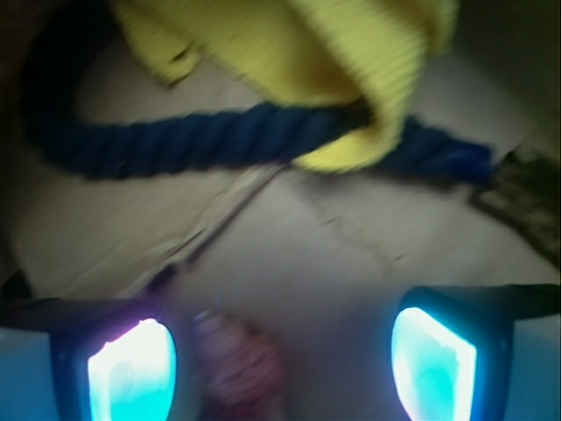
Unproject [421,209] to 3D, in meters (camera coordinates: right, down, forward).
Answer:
(0.052, -0.002, 0.095)

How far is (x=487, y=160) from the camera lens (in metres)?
0.075

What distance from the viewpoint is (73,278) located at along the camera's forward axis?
97 millimetres

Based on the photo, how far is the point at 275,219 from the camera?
99mm

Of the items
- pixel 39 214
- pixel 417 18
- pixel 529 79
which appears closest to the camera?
pixel 417 18

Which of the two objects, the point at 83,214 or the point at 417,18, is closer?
the point at 417,18

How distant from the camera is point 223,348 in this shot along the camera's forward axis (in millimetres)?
79

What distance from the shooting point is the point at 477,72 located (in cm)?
8.8

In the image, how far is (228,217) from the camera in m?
0.094

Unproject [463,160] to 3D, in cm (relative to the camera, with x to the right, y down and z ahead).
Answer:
(5.3, -1.5, 7.6)

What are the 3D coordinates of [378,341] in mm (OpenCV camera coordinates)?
(38, 43, 96)

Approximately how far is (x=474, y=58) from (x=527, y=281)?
0.076 m

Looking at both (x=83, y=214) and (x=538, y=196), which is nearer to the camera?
(x=538, y=196)

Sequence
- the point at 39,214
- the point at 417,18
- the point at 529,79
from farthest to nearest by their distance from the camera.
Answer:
the point at 39,214 → the point at 529,79 → the point at 417,18

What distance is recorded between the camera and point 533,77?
0.081 meters

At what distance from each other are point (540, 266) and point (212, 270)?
111 mm

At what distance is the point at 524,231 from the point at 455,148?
0.041 m

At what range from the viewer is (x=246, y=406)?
0.253 ft

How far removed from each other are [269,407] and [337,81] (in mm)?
96

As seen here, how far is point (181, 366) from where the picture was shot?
0.103m

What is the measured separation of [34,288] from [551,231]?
0.575ft

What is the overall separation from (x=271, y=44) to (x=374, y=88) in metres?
0.048
